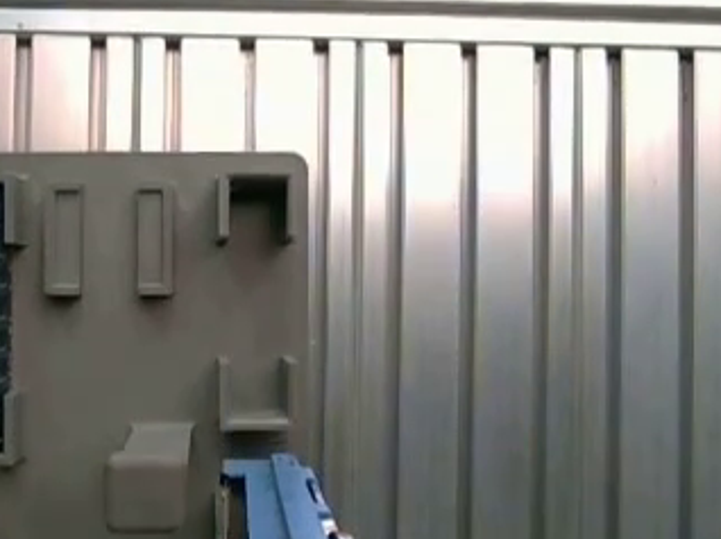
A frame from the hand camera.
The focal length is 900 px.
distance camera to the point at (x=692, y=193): 507 mm
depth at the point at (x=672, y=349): 502 mm
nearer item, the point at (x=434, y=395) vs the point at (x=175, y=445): the point at (x=175, y=445)
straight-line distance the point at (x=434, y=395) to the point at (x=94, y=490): 183 mm
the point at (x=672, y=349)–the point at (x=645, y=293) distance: 33 mm
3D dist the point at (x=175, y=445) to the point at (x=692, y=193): 312 mm
